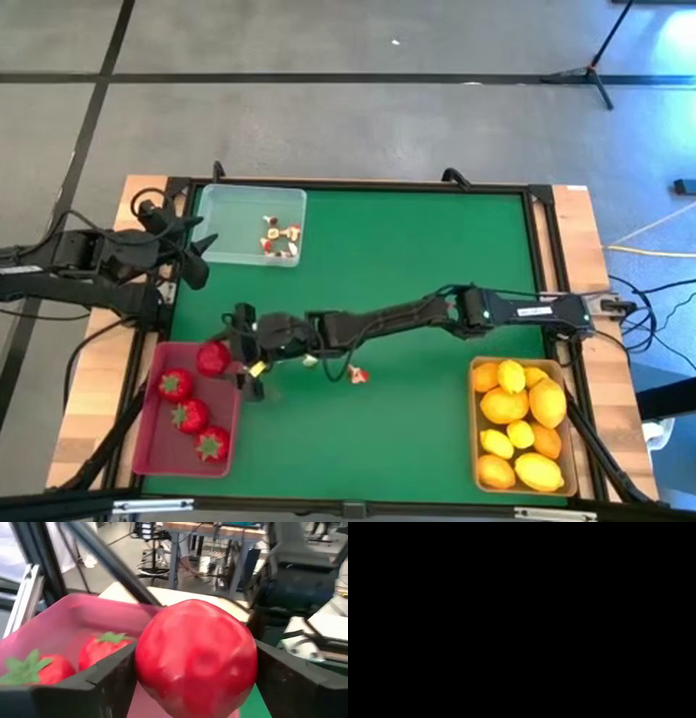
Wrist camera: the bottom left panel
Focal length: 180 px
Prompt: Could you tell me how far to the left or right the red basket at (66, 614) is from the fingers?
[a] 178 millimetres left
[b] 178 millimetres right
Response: [a] 178 millimetres left

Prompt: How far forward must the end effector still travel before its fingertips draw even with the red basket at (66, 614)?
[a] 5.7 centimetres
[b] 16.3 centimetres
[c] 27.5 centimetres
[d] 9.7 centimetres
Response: [b] 16.3 centimetres

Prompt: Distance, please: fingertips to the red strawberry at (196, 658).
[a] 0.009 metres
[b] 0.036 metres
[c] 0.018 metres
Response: [b] 0.036 metres

